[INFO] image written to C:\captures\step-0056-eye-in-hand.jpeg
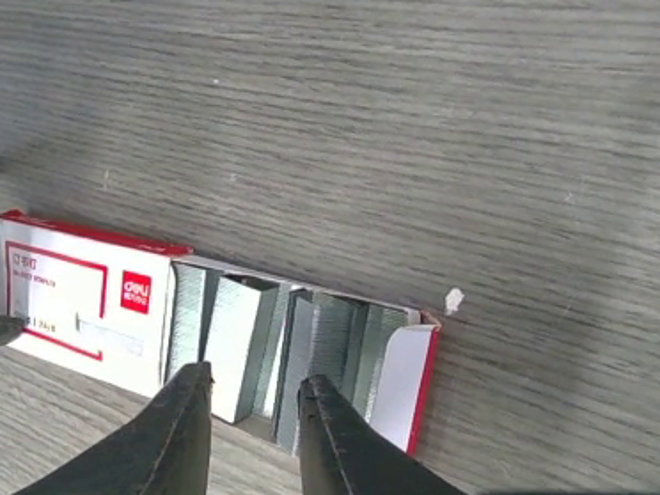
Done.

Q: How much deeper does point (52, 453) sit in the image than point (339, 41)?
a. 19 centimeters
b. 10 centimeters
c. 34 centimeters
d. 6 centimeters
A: d.
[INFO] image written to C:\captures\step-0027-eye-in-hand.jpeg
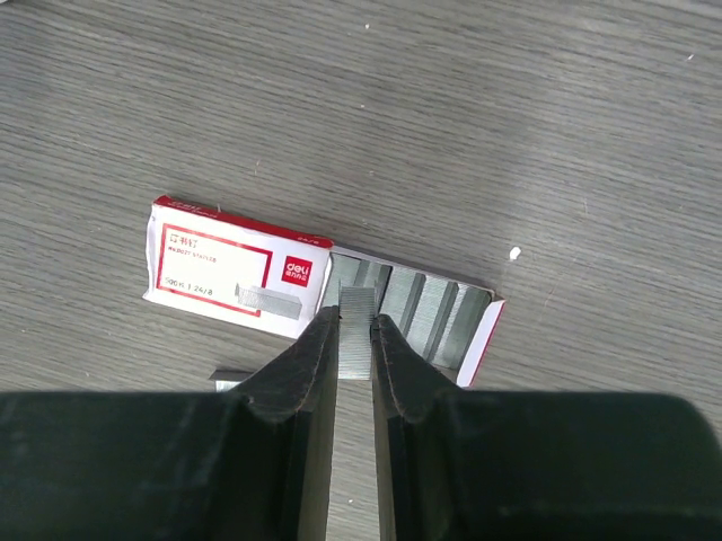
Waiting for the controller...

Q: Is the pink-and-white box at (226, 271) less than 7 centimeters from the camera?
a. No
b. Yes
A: a.
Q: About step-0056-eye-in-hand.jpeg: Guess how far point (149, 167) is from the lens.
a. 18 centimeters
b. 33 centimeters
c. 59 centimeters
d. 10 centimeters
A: a.
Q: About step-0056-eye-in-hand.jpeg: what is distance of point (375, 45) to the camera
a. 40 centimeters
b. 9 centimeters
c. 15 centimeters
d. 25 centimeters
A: c.
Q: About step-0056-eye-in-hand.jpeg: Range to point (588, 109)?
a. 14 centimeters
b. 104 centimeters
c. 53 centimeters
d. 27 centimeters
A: a.
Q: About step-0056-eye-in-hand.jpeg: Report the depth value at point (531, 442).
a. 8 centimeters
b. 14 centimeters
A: b.
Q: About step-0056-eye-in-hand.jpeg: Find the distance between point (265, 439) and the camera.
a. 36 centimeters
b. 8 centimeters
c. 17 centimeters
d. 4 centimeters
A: c.
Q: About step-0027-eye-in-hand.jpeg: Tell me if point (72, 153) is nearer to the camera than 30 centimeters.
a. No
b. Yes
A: b.
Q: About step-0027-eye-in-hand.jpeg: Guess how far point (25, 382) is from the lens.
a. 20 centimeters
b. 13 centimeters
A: a.
